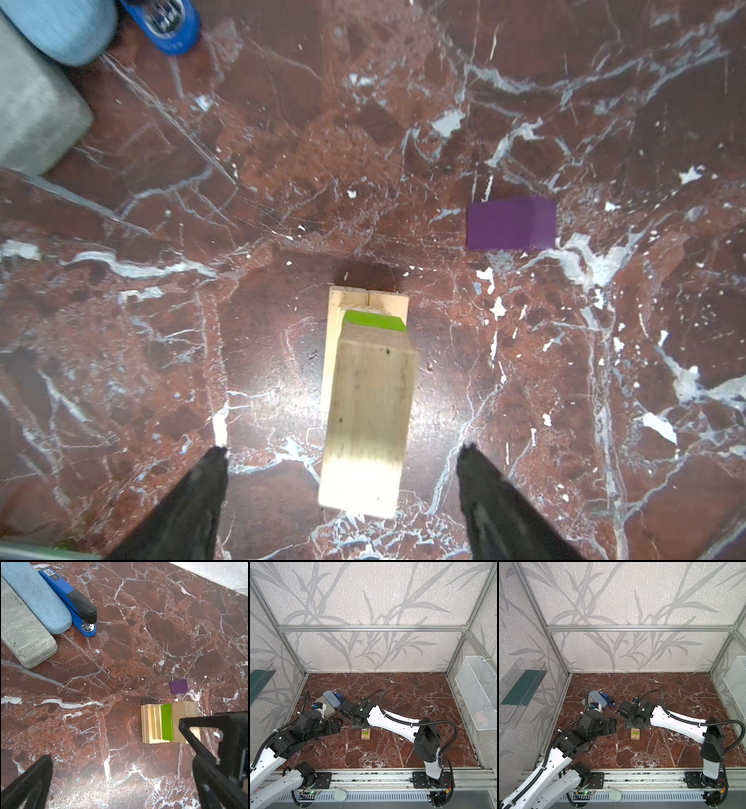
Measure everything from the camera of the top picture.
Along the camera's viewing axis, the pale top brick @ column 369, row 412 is 0.114 meters out.
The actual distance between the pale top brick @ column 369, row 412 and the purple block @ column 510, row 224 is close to 0.148 meters.
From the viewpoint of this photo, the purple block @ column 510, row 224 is 0.207 meters away.
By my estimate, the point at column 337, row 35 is 0.216 meters from the camera.
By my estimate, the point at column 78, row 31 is 0.186 meters from the camera.
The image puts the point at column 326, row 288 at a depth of 0.228 meters.
